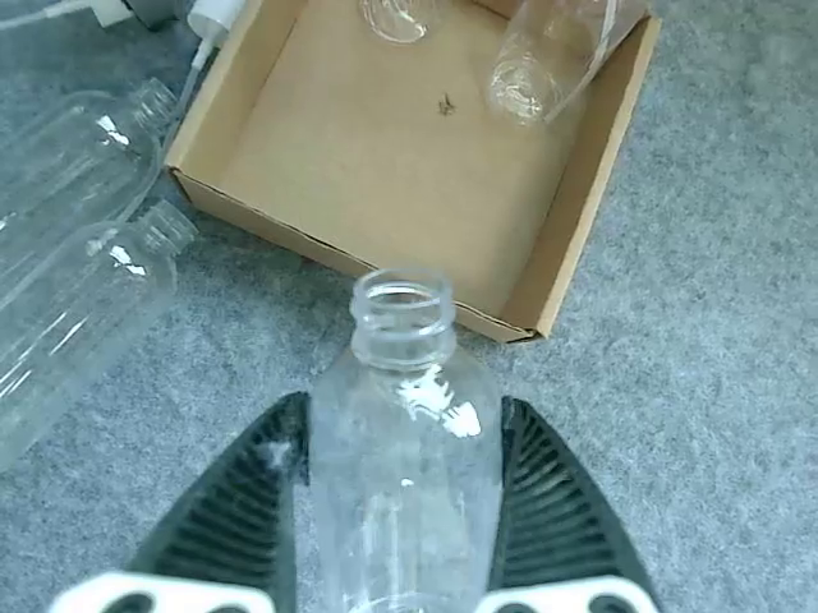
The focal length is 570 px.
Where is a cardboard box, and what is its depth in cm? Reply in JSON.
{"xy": [320, 141], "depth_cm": 25.5}
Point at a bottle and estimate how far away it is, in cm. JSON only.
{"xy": [100, 287], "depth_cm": 23.1}
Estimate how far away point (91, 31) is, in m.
0.246
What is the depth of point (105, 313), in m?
0.230
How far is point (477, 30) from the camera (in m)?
0.275
